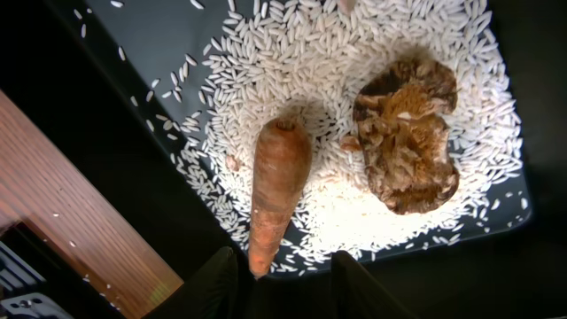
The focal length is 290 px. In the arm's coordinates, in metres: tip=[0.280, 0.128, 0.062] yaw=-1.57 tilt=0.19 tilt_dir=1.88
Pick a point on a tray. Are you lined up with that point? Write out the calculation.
Tray: pixel (160, 30)
Where the gripper would land: (299, 186)
Gap right in the image ≈ -0.073 m
Gap up in the image ≈ 0.062 m
Image right, in the arm's axes = (cos(yaw), sin(yaw)) = (cos(-1.57), sin(-1.57)) = (0.001, -1.000)
Image up, in the arm's axes = (-sin(yaw), cos(yaw)) = (1.000, 0.001)
Move = gap right × image right + gap up × image up = -0.073 × (0.001, -1.000) + 0.062 × (1.000, 0.001) = (0.062, 0.073) m
New position = tip + move = (0.280, 0.128) + (0.062, 0.073) = (0.342, 0.201) m
Distance to move = √(0.062² + 0.073²) = 0.096 m
Lined up (within 0.02 m)? 0.096 ≥ 0.02, so no
